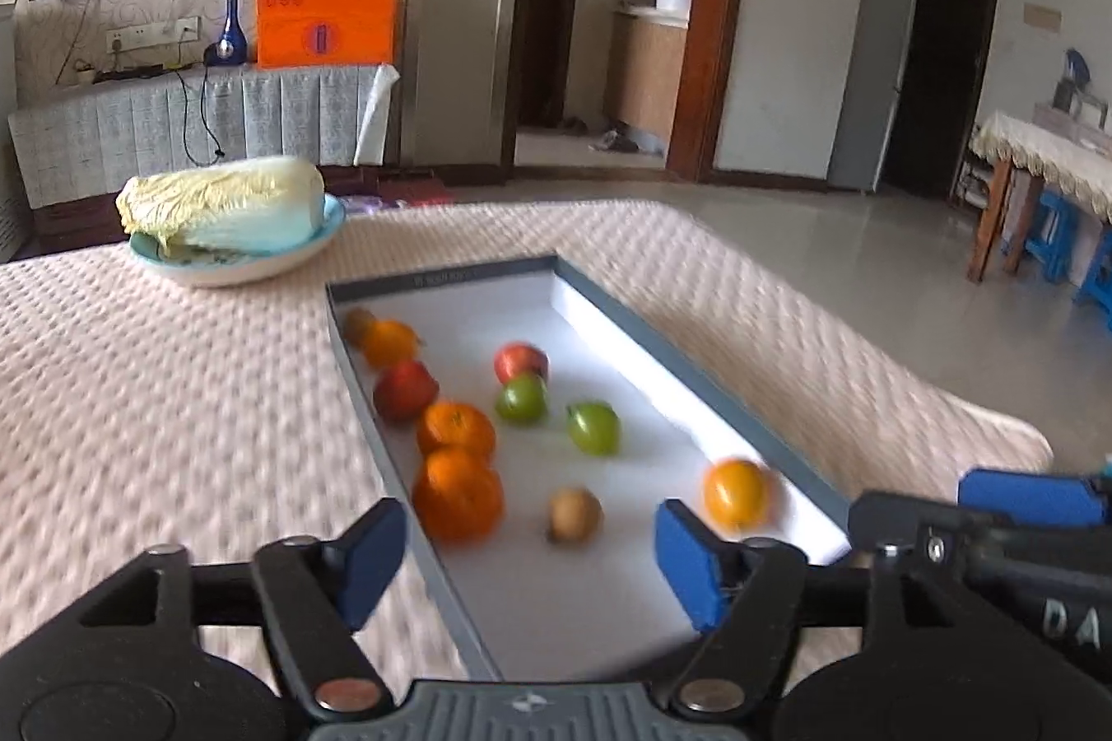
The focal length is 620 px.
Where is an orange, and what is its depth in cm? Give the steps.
Position in the image: (462, 426)
Endpoints: (417, 426), (495, 431)
Size in the image = sqrt((495 - 417)**2 + (431 - 426)**2) = 78 px
Physical size ~ 3.7 cm
Distance from the camera = focal length * physical size / size in the image = 620 * 3.7 / 78 = 29.4 cm
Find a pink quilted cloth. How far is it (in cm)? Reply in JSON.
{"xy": [73, 411], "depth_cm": 30.8}
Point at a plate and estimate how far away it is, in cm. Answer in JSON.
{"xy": [193, 273], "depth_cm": 42.9}
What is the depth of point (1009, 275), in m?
2.412
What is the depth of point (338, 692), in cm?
5.9
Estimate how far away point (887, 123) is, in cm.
297.1
